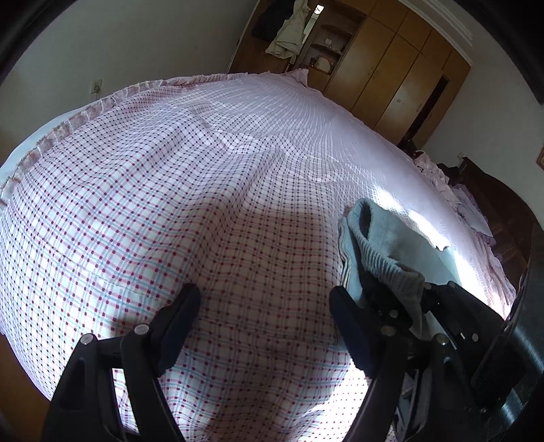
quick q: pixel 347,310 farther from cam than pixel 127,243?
No
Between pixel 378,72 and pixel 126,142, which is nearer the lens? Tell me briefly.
Pixel 126,142.
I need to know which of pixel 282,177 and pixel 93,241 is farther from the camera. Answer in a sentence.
The more distant is pixel 282,177.
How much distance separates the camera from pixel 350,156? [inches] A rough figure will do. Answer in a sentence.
I'd say 16 inches.
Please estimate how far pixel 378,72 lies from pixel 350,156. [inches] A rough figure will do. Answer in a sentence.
I'd say 110 inches.
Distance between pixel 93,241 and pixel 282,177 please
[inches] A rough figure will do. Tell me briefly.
Roughly 8 inches in a straight line.
